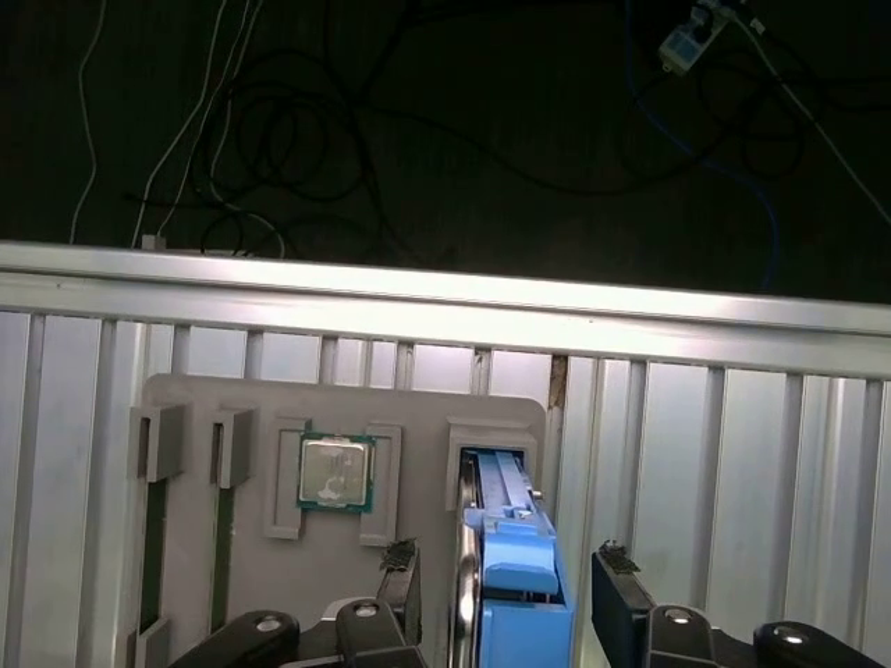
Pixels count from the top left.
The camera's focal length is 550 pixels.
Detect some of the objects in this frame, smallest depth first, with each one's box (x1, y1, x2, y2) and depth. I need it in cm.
1. blue plastic device: [464, 450, 574, 668]; 12.4 cm
2. green computer processor chip: [298, 433, 374, 512]; 26.5 cm
3. gray plastic board: [143, 376, 544, 667]; 28.0 cm
4. black cable: [693, 1, 716, 45]; 107.9 cm
5. white power strip: [659, 0, 732, 75]; 108.6 cm

